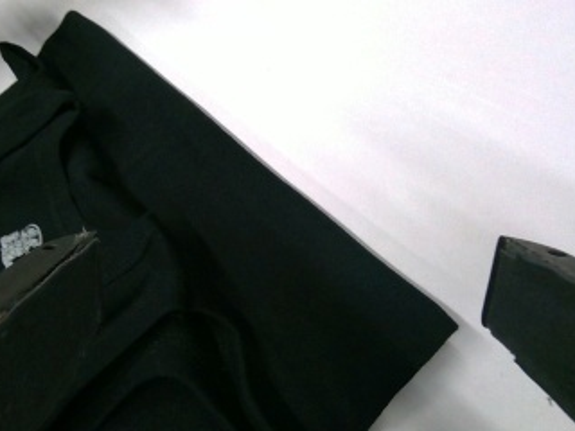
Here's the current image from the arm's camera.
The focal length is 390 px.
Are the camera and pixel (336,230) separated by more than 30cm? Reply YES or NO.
NO
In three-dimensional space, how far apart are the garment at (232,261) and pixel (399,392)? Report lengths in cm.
About 8.9cm apart.
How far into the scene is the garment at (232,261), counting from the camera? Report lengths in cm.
Approximately 18.6cm.
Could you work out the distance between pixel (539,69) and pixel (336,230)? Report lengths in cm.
They're about 13.1cm apart.
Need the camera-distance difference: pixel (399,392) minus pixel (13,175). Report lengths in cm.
Just about -6.2cm.
